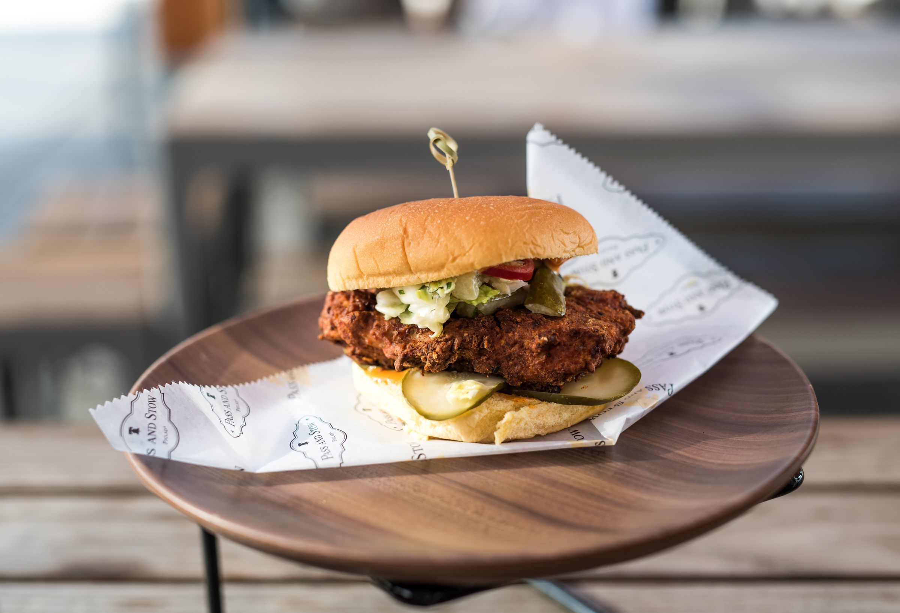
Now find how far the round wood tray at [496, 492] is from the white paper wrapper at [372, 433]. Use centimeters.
Approximately 6.9 centimeters.
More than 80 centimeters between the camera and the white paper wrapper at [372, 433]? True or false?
False.
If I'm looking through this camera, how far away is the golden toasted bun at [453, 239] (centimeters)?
Approximately 44.7 centimeters.
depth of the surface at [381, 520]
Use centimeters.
Approximately 39.1 centimeters.
